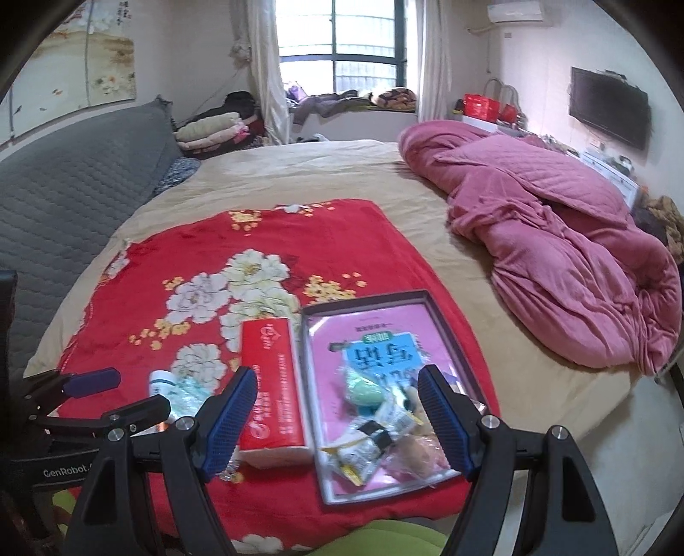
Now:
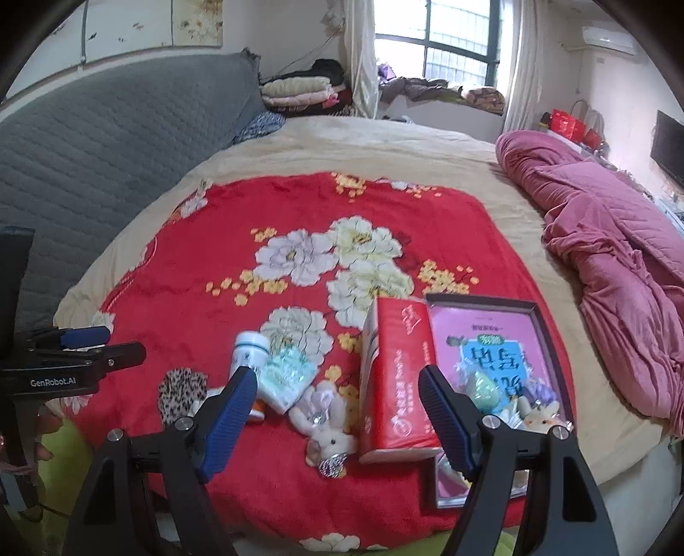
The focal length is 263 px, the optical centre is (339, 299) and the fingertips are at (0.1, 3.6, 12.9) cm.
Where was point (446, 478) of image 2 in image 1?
[339, 477]
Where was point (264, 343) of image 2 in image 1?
[170, 377]
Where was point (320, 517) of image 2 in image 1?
[234, 519]
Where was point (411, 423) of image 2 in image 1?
[268, 427]
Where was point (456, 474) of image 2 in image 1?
[345, 471]
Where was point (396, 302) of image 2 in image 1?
[257, 323]
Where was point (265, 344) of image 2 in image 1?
[171, 378]
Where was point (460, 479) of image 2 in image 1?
[349, 475]
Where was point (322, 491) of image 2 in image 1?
[227, 495]
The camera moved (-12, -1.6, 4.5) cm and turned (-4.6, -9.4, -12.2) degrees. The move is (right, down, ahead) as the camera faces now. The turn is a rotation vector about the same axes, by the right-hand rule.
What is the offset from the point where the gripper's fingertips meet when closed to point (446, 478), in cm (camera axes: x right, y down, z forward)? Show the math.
In image 1: (339, 477)
Lens distortion: too large to triangulate
Depth ≈ 22.8 cm
Right of the camera ≈ 12.1 cm
Down from the camera ≈ 20.3 cm
From the fingertips = (right, down, depth) - fingertips = (12.1, 20.3, 22.8) - (0.1, 3.6, 12.9) = (12.0, 16.7, 9.9) cm
Would closing now pinch that exact spot? no
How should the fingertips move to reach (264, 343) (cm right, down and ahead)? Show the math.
In image 1: (170, 377)
Lens distortion: too large to triangulate
Depth ≈ 32.7 cm
Right of the camera ≈ -9.7 cm
Down from the camera ≈ 5.7 cm
From the fingertips = (right, down, depth) - fingertips = (-9.7, 5.7, 32.7) - (0.1, 3.6, 12.9) = (-9.8, 2.1, 19.8) cm
Would closing now pinch that exact spot? no
